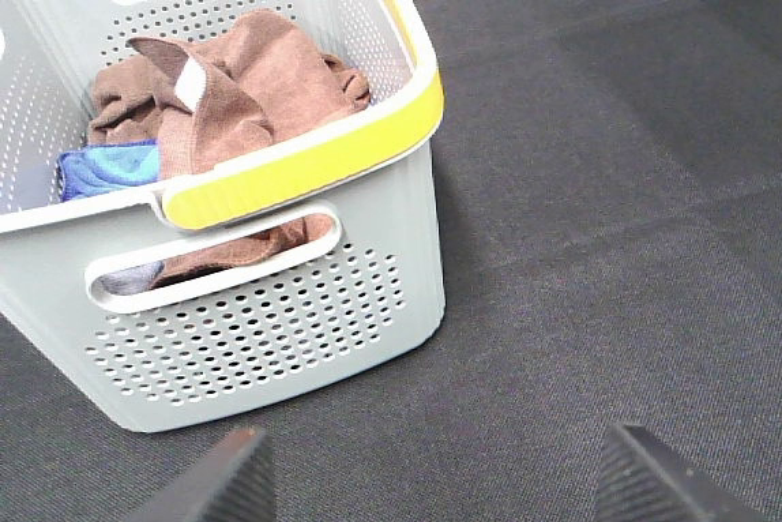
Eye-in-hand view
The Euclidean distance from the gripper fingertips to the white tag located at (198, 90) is 0.44 metres.
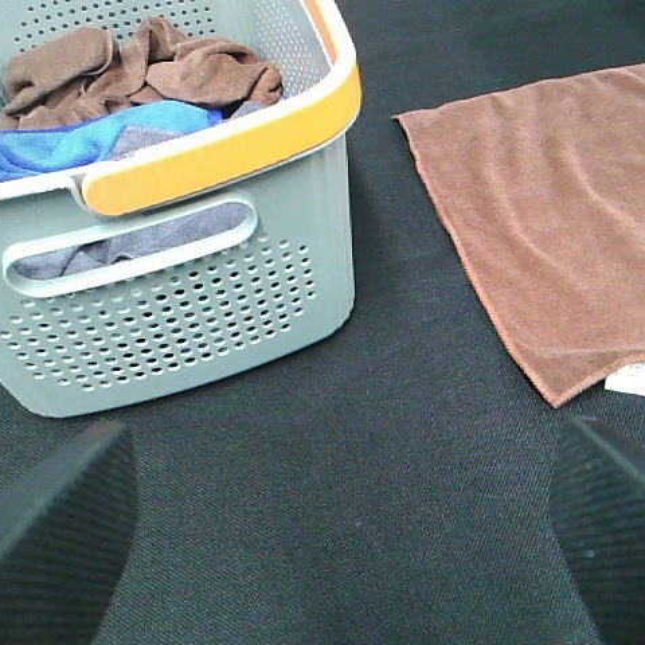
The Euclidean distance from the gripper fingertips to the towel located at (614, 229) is 0.44 metres.
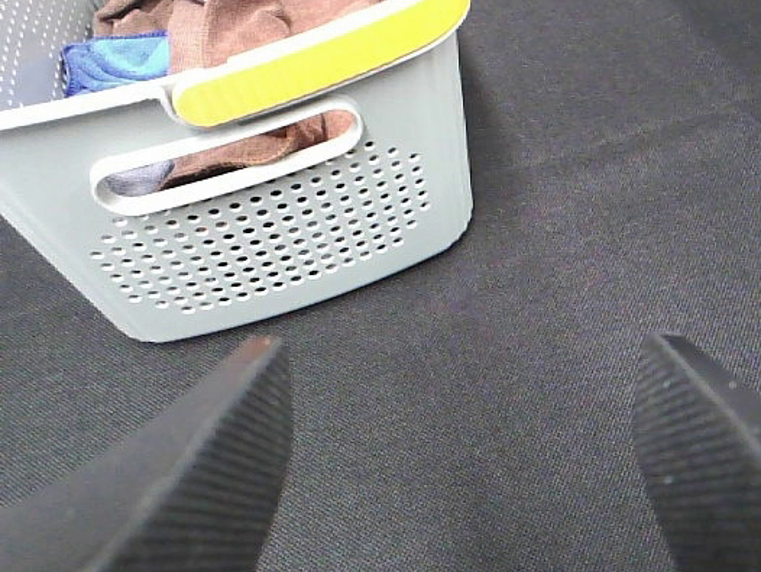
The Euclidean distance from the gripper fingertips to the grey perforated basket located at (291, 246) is 0.28 metres.
